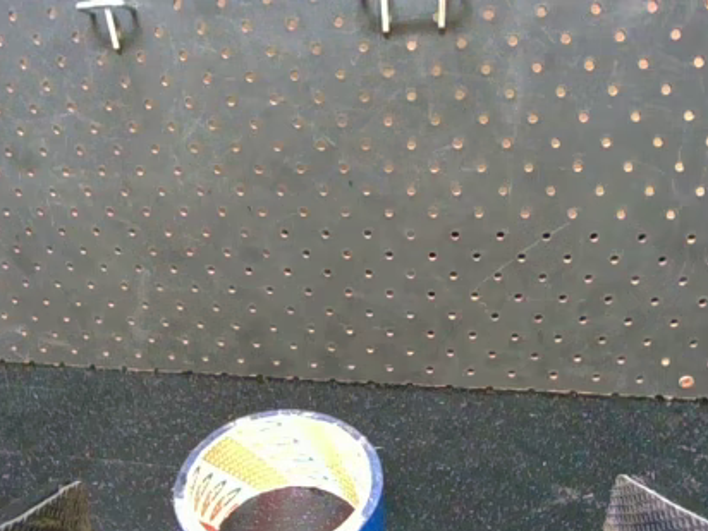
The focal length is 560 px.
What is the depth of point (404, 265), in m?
0.34
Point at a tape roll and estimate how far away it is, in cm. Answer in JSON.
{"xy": [286, 466], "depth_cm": 29.6}
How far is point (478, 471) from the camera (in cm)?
30.7
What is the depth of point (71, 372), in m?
0.41
